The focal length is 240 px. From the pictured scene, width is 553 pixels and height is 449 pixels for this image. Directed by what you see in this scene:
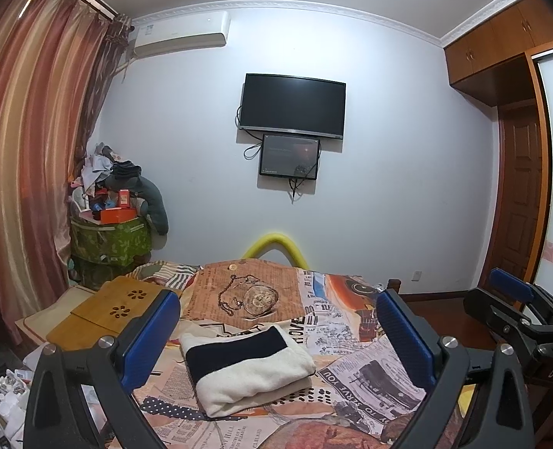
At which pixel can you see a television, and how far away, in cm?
[293, 105], 148.2 cm

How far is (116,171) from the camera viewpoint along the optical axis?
137.0 centimetres

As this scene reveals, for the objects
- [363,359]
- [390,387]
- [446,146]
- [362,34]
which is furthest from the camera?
[446,146]

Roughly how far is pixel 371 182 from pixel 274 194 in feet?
2.406

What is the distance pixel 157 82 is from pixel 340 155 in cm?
158.8

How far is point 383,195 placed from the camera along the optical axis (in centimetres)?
166.2

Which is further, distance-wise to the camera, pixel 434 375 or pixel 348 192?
pixel 348 192

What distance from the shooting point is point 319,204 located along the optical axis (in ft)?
5.521

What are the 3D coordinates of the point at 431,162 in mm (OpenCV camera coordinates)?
(1282, -508, 1600)

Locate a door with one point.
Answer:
(518, 204)

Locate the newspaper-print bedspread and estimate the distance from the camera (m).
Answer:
[358, 373], 0.430 m

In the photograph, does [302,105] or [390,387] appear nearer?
[390,387]

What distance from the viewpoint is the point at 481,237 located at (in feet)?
5.646

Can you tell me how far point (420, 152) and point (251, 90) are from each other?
1.388m

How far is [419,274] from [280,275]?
4.995ft

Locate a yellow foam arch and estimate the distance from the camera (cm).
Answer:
(275,238), 170.4 cm

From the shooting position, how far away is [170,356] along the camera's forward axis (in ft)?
1.451

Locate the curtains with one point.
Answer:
(19, 192)

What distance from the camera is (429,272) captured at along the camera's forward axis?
179.4cm

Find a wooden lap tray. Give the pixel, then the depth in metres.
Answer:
(119,311), 0.645 metres

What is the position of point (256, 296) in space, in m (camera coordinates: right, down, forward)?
(-0.071, 0.261, 0.832)

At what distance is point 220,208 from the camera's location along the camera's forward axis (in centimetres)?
169.5

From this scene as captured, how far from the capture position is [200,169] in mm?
1643
